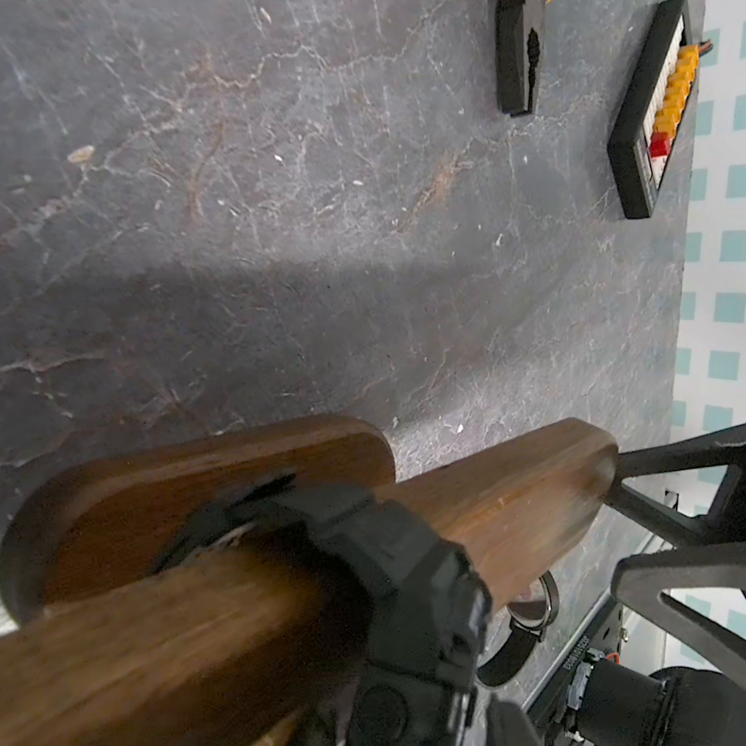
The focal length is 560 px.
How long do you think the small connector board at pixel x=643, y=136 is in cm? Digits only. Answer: 14.9
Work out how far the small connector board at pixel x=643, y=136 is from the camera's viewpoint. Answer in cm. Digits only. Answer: 38.5
